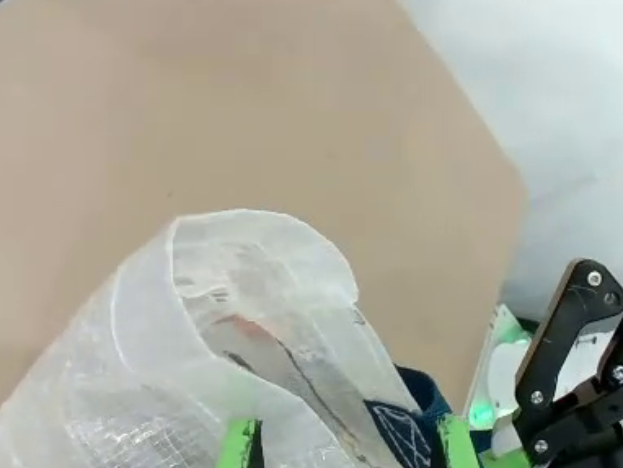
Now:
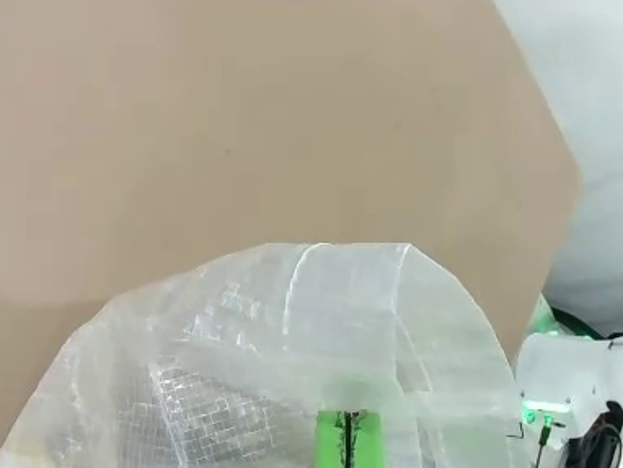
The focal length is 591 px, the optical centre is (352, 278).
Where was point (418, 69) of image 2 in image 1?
[347, 101]
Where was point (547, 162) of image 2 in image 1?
[488, 175]
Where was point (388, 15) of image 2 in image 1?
[313, 53]
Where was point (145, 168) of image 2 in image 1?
[90, 219]
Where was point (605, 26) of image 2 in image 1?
[539, 38]
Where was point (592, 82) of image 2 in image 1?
[534, 94]
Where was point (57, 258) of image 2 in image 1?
[16, 308]
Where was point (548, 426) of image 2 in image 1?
hidden
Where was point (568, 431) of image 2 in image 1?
hidden
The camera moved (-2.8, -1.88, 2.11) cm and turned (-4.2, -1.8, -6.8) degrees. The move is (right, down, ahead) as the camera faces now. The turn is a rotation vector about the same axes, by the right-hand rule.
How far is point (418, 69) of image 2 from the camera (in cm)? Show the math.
Same point in image 1: (347, 101)
Lens distortion: too large to triangulate
Depth by eye ≈ 57.2 cm
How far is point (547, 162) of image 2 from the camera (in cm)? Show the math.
Same point in image 1: (488, 175)
Lens distortion: too large to triangulate
Depth by eye ≈ 73.6 cm
